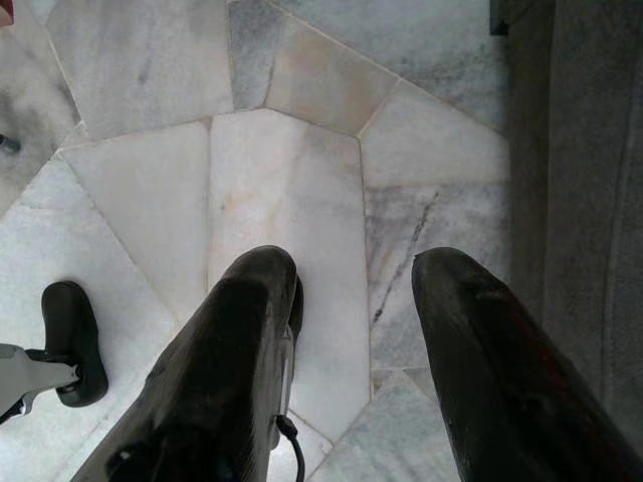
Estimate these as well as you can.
The point at x=162, y=125 is at a depth of 64.3cm.
The depth of the tiled floor at x=292, y=181 is 64.3cm.
Comparing how far the point at x=594, y=172 and the point at x=84, y=455 are from the camera, the nearer is the point at x=594, y=172.
The distance of the point at x=162, y=125 from the tiled floor at x=292, y=181 is about 22.7cm.
